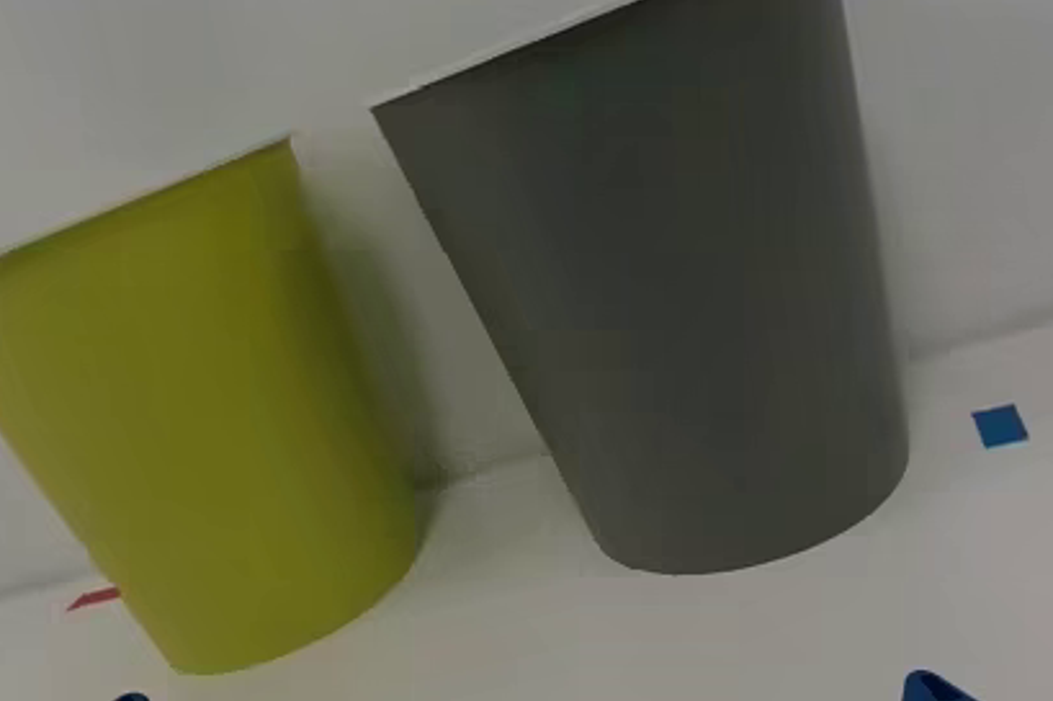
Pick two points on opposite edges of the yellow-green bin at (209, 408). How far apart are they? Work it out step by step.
Actual span ≈ 16.1 cm
Edge pixels: (46, 493), (358, 365)
Apparent span = √((358 − 46)² + (493 − 365)²) = 337 px
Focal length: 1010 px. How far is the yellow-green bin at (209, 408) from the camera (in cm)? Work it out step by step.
Depth = focal length × actual span ÷ apparent span = 1010 × 16.1 ÷ 337 = 48.3 cm
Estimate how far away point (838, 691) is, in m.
0.34
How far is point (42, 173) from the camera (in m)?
0.60
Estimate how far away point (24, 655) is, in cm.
63.3
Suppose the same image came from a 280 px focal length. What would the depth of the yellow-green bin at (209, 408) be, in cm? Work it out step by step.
Depth = focal length × actual span ÷ apparent span = 280 × 16.1 ÷ 337 = 13.4 cm
